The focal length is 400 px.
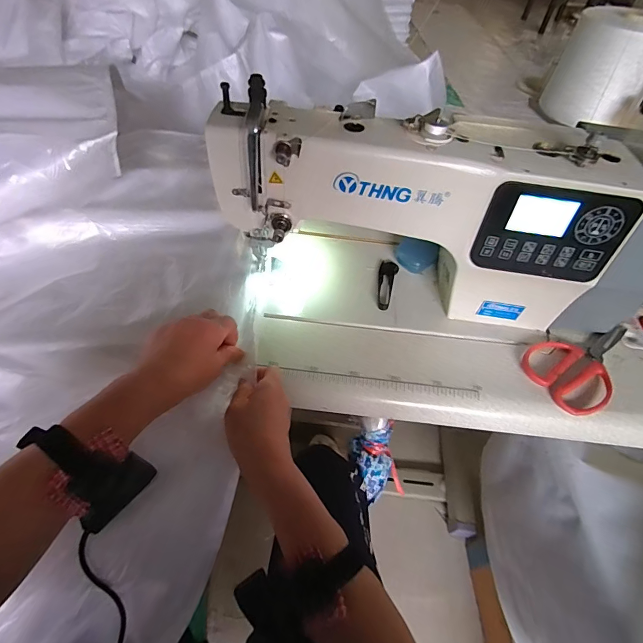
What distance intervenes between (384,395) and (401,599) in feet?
2.43

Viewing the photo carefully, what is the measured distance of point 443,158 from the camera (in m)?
0.41

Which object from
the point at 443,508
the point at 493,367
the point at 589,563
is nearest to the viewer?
the point at 493,367

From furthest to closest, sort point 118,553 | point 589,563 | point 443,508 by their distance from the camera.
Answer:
point 443,508, point 589,563, point 118,553

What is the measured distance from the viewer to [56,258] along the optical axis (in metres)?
0.58

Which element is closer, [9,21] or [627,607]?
[627,607]

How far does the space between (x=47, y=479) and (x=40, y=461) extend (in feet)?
0.05

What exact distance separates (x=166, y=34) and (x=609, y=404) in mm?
1485

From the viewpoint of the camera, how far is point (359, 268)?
2.018 feet

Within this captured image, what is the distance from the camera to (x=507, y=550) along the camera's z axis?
0.80 m

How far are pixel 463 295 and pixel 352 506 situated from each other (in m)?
0.34

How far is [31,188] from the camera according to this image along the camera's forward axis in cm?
52.5

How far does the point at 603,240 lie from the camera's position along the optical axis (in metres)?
0.43

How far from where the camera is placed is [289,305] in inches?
22.27

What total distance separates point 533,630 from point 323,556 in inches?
24.73

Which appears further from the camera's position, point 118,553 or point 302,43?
point 302,43

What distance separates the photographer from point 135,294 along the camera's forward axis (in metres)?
0.54

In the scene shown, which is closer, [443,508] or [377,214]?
[377,214]

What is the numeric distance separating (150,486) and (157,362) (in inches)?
4.81

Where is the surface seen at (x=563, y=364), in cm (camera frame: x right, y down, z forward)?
(31.5, 5.6, 52.3)

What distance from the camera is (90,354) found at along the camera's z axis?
0.48m

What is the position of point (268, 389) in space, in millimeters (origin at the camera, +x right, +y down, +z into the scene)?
(-56, 71, 420)

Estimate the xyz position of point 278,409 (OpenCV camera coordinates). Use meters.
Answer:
(-0.045, 0.090, 0.413)
